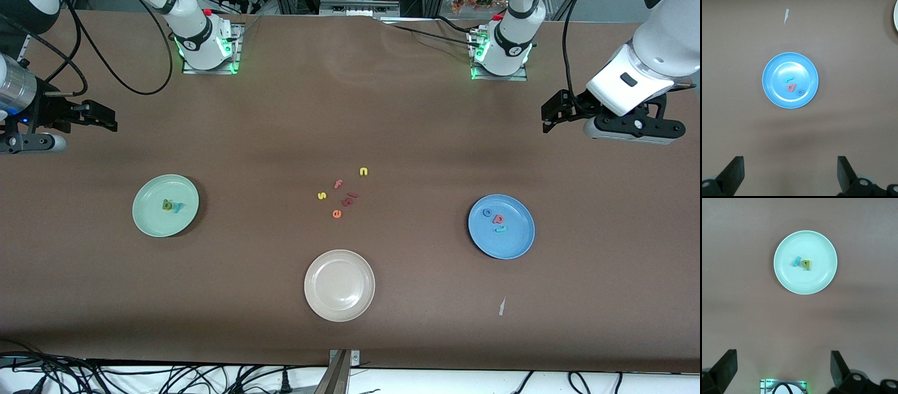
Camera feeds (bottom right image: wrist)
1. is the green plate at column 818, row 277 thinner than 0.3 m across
yes
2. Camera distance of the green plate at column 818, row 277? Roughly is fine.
21 in
